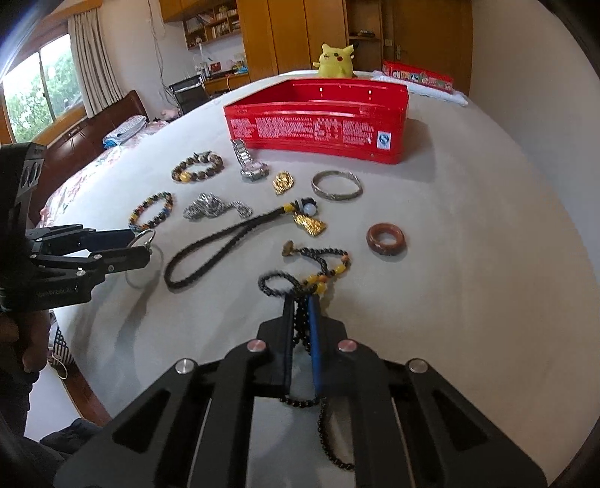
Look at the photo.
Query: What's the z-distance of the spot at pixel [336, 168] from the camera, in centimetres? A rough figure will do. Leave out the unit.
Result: 25
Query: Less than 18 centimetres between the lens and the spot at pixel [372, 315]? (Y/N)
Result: Y.
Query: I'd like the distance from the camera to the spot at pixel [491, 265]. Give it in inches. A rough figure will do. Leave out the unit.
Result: 6
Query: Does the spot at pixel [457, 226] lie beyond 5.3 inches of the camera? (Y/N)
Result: Y.
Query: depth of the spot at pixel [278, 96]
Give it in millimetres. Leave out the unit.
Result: 387
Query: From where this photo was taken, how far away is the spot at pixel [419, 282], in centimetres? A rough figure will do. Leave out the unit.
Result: 14
